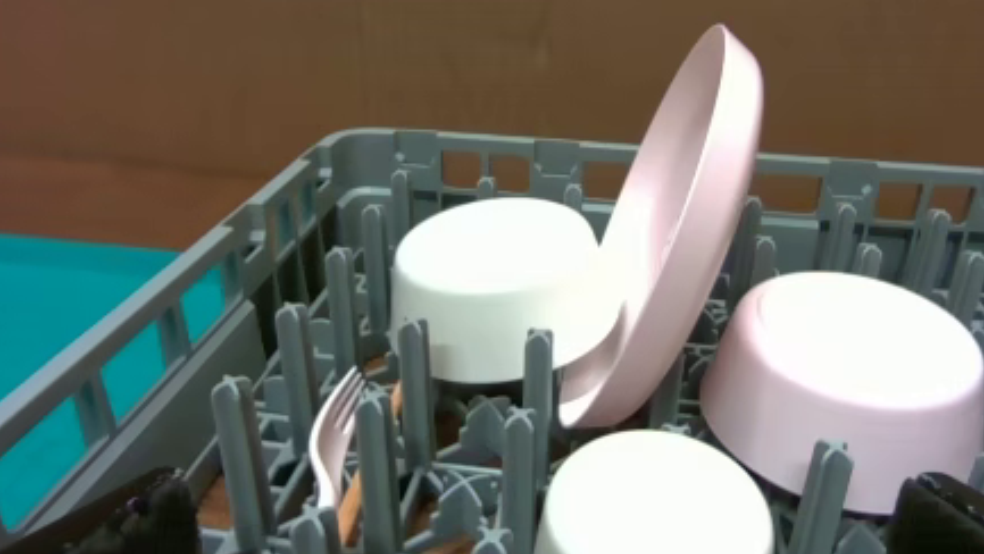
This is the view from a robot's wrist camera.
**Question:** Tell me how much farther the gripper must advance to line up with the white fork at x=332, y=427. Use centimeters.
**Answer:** 16.3 cm along the approach axis.

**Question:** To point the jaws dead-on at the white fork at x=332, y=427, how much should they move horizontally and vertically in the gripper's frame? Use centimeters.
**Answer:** It's 8.6 cm left and 11.9 cm down.

